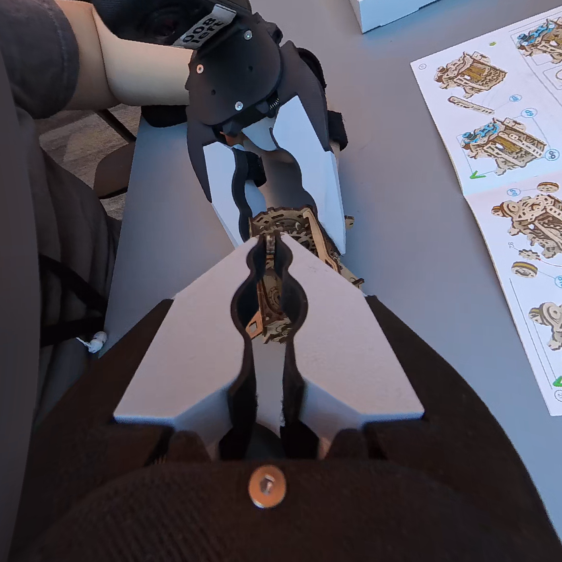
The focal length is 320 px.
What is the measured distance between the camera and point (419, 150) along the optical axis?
10.60 inches

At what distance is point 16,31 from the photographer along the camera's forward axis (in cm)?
26.7

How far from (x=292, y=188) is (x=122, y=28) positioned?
0.18m

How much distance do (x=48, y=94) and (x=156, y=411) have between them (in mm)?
396

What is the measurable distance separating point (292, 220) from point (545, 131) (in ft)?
0.65

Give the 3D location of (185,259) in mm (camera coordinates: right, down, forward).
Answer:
(-97, -23, 317)

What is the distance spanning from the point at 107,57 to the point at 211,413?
16.92 inches

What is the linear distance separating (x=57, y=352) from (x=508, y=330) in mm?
357

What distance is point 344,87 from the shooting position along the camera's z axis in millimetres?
317

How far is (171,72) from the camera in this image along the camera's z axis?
33.1 centimetres

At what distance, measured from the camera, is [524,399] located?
0.20m

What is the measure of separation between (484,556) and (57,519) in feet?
0.20

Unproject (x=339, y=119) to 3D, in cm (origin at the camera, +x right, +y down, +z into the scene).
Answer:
(4.0, -11.2, 21.7)

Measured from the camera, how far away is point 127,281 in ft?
1.09

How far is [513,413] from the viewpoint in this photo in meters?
0.20

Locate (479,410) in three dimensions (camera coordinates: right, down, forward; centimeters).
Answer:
(4.0, 2.6, 6.8)

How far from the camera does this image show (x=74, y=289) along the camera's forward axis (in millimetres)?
295

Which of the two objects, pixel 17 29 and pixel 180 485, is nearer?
pixel 180 485

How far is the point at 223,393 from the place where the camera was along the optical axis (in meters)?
0.07
